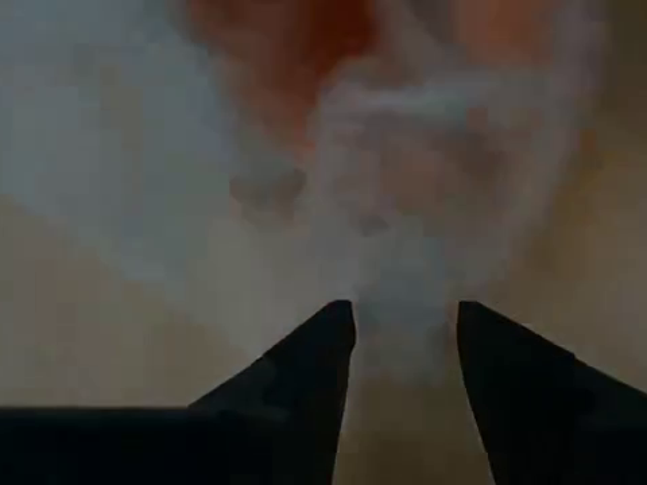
What is the depth value of pixel (535, 260) (cm)? Answer: approx. 12.7 centimetres
From where the camera sits, does pixel (601, 262) lie nearer than pixel (198, 354)? Answer: yes
What's the range from the camera to pixel (392, 465) (cm)? Answer: approx. 11.1 centimetres
Could you estimate how far pixel (314, 453) is from the camera (cm)? Answer: approx. 6.8 centimetres
What's the distance from my viewpoint to pixel (553, 293) (cm)? Answer: approx. 12.1 centimetres
What is the true 3D distance from pixel (535, 260) to pixel (601, 262) (cm)? Answer: approx. 1.9 centimetres
Let me check the distance from pixel (198, 354) to pixel (479, 457). In cm, please. Answer: approx. 8.9 centimetres
